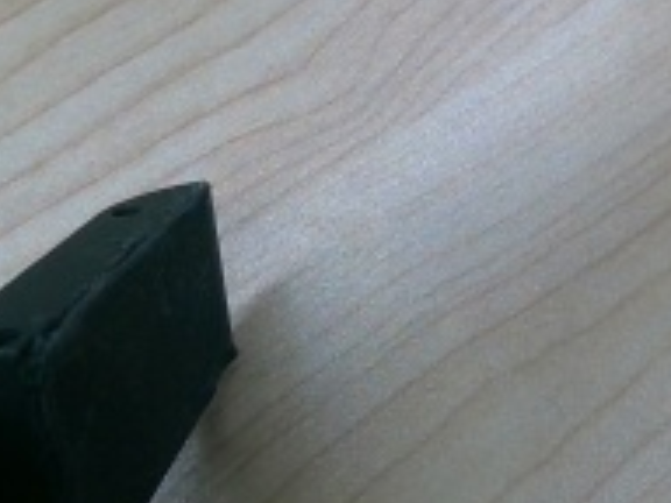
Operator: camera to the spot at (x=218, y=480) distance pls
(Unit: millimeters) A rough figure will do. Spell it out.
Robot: Ninety-nine millimetres
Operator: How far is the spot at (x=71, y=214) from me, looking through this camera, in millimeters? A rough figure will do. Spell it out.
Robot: One hundred seventeen millimetres
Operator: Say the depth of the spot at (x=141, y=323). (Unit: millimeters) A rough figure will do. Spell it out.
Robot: Eighty millimetres
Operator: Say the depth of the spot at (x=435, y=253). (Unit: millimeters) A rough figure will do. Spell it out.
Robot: One hundred five millimetres
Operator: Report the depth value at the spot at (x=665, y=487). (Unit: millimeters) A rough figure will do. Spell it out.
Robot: Eighty-eight millimetres
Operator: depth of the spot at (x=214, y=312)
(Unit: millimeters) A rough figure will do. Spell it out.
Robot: Ninety-seven millimetres
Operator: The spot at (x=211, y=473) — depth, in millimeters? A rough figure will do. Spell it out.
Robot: Ninety-nine millimetres
